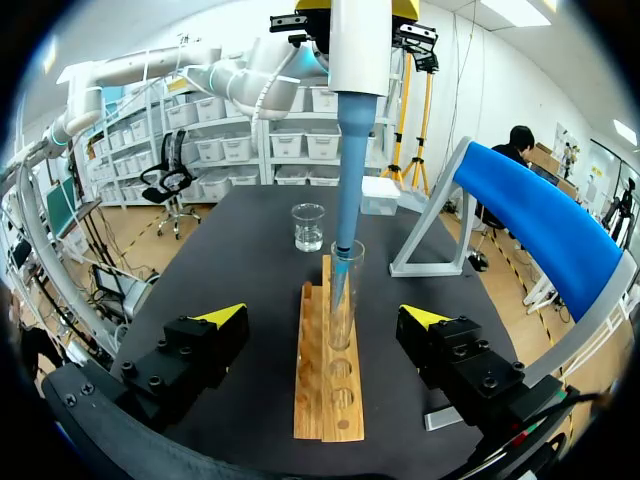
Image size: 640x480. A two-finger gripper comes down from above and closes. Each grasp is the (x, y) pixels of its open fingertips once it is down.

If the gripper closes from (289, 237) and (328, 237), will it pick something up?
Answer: No

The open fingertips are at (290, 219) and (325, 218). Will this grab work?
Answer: Yes

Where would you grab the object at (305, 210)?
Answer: [[287, 224], [329, 224]]

